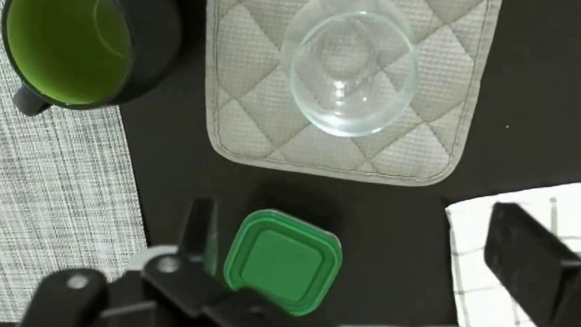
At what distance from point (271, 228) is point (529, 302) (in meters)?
0.294

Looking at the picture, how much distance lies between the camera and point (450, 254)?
0.454 meters

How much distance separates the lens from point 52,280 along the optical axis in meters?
0.104

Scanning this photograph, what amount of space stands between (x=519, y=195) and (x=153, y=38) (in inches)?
12.22

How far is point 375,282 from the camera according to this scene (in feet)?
1.551

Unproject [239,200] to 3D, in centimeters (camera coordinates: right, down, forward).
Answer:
(-4.6, 3.3, 45.2)

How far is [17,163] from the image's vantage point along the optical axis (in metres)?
0.460

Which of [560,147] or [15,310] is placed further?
[15,310]

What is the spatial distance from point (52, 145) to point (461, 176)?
1.180ft

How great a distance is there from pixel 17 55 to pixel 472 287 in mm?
406

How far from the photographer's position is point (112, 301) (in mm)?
108

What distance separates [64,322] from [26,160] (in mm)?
422

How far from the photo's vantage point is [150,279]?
10.8cm

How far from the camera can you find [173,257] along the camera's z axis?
0.115m

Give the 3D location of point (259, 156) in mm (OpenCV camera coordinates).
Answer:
(-27, -6, 426)

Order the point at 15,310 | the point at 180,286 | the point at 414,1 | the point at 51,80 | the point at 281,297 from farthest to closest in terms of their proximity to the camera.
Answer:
the point at 15,310 → the point at 281,297 → the point at 414,1 → the point at 51,80 → the point at 180,286

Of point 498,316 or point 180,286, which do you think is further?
point 498,316

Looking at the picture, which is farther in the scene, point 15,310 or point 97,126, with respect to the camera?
point 15,310

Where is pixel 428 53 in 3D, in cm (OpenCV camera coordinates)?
(10.1, -8.1, 38.2)

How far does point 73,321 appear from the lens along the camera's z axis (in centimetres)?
9.1

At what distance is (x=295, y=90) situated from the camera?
15.40 inches

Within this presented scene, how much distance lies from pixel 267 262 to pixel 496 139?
0.690 feet

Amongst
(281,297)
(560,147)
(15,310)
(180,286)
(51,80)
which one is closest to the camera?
(180,286)
